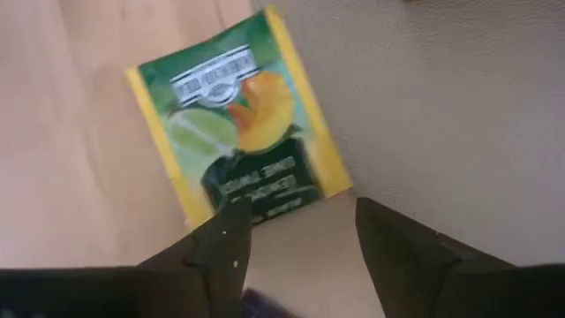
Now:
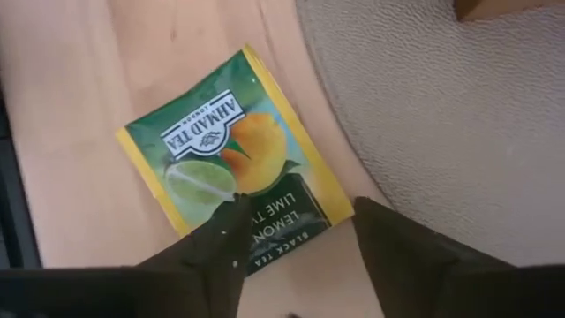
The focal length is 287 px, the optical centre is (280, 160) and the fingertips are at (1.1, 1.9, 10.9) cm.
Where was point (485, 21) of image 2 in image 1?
[430, 0]
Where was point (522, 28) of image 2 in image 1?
[464, 8]
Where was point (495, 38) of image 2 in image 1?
[439, 17]
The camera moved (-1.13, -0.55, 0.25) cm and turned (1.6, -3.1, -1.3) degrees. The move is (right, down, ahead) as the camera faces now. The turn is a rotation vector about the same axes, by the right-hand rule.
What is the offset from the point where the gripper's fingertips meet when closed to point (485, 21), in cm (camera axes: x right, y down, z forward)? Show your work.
Match in image 1: (430, 0)
Lens distortion: small
With the camera's turn undone = (430, 0) rotated by (-1.6, 3.1, 1.3) degrees = (451, 9)
Shift in x = 451 - 485 = -34 px
Pixels from centre = 451 - 280 = 171 px
Depth = (focal length * move right - pixels from centre * move ahead) / shift = (287 * (-1.13) - 171 * 0.25) / (-34) = (-324.31 - 42.75) / (-34) = -367.06 / (-34) = 10.8 cm
Right of the camera: about 7.9 cm
Down from the camera: about -5.3 cm
Offset = (right, down, depth) - fingertips = (7.9, -5.3, 10.8) - (1.1, 1.9, 10.9) = (6.8, -7.2, -0.1) cm
Between the fingers? no
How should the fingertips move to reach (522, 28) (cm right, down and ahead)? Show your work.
Match in image 1: (464, 8)
Lens distortion: small
With the camera's turn undone = (464, 8) rotated by (-1.6, 3.1, 1.3) degrees = (487, 17)
Shift in x = 487 - 522 = -35 px
Pixels from centre = 487 - 280 = 207 px
Depth = (focal length * move right - pixels from centre * move ahead) / shift = (287 * (-1.13) - 207 * 0.25) / (-35) = (-324.31 - 51.75) / (-35) = -376.06 / (-35) = 10.7 cm
Right of the camera = (x - centre x) * depth / focal length = (522 - 280) * 10.7 / 287 = 9.0 cm
Down from the camera = (y - centre y) * depth / focal length = (28 - 160) * 10.7 / 287 = -4.9 cm
Offset = (right, down, depth) - fingertips = (9.0, -4.9, 10.7) - (1.1, 1.9, 10.9) = (7.9, -6.8, -0.2) cm
Between the fingers? no
